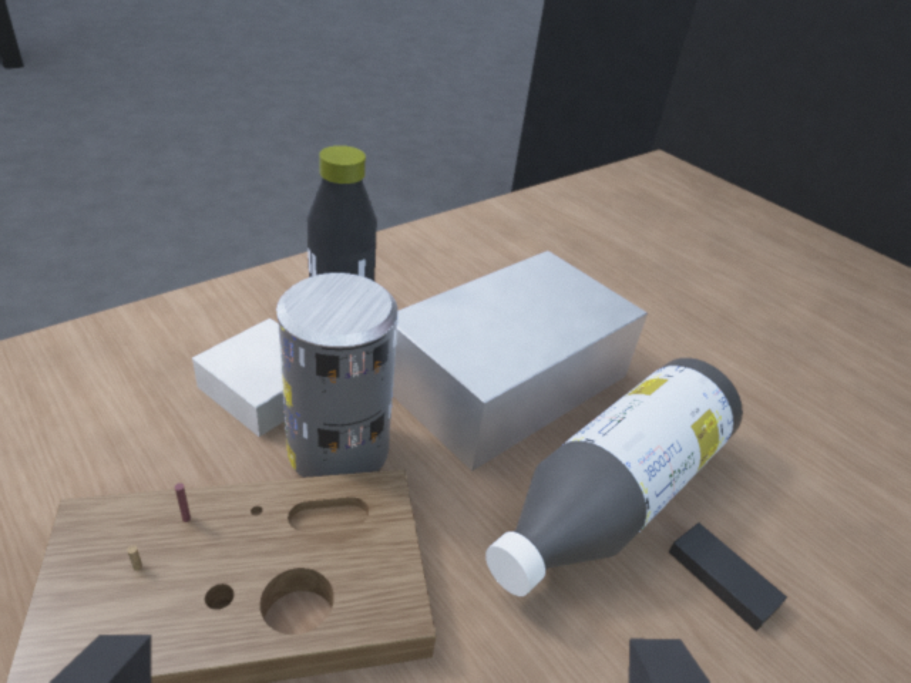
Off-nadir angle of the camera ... 52°
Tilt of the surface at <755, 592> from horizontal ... 0°
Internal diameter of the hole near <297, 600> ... 36 mm
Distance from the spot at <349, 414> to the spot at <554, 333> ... 161 mm
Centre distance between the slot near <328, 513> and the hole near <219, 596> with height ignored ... 71 mm
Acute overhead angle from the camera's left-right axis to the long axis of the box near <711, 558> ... 52°
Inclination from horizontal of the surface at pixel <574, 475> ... 28°
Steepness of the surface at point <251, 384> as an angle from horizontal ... 0°
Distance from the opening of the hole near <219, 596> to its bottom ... 16 mm
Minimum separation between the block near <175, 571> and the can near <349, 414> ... 5 mm
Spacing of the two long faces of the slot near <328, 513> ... 21 mm
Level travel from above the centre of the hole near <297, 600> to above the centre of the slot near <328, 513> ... 54 mm
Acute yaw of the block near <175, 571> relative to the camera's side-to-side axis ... 12°
